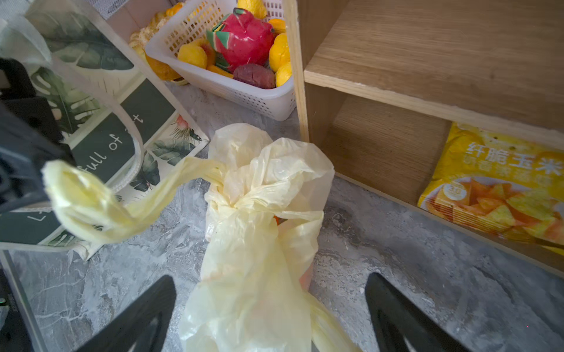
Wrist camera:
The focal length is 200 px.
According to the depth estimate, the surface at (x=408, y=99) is 13.5cm from the camera.
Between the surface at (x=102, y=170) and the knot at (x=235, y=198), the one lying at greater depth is the surface at (x=102, y=170).
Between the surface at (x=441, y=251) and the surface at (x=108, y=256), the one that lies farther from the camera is the surface at (x=108, y=256).
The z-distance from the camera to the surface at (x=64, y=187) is 6.1cm.
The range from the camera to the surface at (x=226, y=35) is 36.3cm.
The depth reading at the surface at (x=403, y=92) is 13.5cm.
